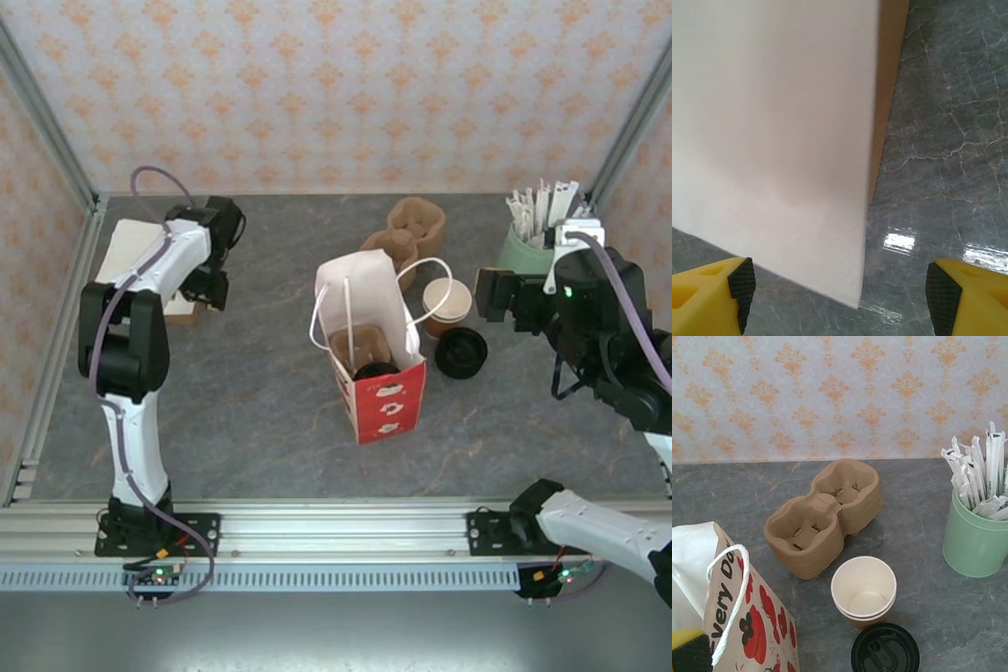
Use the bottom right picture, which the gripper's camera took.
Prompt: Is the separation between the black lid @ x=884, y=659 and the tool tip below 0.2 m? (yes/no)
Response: No.

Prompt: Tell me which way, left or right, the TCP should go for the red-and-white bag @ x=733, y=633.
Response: left

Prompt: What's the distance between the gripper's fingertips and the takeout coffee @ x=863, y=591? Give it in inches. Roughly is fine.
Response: 16

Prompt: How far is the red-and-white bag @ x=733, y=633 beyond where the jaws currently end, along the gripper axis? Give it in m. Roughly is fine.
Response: 0.13

